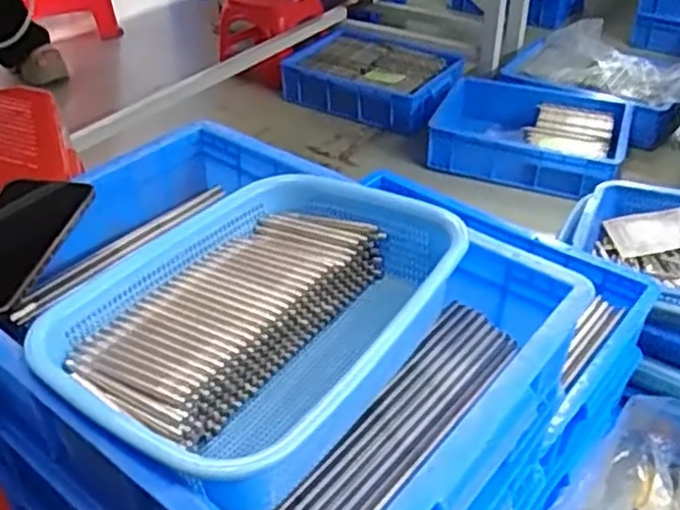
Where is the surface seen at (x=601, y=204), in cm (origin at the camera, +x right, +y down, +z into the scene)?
(37.3, -7.3, 104.7)

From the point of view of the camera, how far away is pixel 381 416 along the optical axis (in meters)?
0.492

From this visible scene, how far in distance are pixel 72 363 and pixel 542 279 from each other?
12.92 inches

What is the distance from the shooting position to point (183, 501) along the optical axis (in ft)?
1.223

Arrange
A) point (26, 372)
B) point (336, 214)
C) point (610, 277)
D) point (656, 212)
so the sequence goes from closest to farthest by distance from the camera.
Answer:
point (26, 372) → point (336, 214) → point (610, 277) → point (656, 212)

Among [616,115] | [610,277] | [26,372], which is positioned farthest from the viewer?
[616,115]

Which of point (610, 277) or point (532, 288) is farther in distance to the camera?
point (610, 277)

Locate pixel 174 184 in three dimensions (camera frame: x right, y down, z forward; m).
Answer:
(-0.155, -0.066, 0.677)

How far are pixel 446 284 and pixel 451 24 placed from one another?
6.178ft

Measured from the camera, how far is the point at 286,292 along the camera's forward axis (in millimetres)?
537

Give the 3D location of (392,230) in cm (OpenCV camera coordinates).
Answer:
(4.2, -1.9, 58.2)

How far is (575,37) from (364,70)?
1.807 feet

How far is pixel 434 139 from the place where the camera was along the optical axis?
1.587 meters

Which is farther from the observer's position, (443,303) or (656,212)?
(656,212)

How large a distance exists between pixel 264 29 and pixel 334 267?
1551 mm

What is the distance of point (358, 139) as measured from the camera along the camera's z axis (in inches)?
67.86

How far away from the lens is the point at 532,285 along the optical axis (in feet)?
1.768

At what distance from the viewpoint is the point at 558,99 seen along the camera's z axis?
169.7cm

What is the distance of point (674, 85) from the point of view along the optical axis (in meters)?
1.664

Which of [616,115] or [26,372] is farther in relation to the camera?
[616,115]

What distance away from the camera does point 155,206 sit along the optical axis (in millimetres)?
674

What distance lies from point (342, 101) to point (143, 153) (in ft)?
3.947

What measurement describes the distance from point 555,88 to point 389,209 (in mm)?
1285
